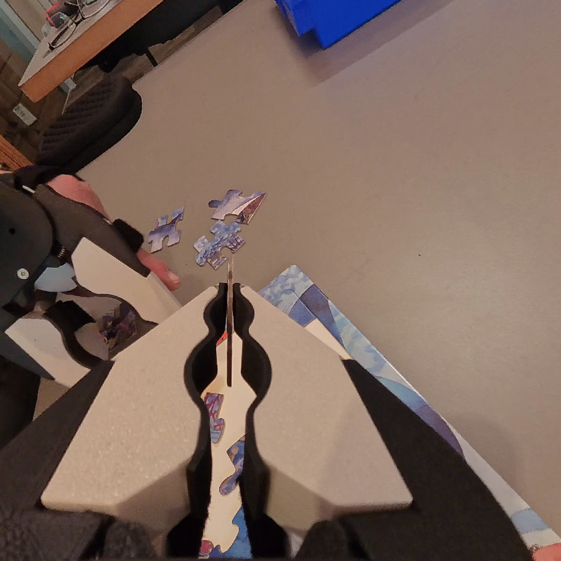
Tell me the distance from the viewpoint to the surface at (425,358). 0.212 m from the camera.
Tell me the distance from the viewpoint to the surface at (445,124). 0.304 m from the camera.
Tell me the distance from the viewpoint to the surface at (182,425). 0.072 m from the camera.
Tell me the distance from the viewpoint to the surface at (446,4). 0.387 m from the camera.
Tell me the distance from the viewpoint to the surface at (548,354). 0.192 m from the camera.
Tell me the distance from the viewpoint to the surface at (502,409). 0.185 m from the camera.
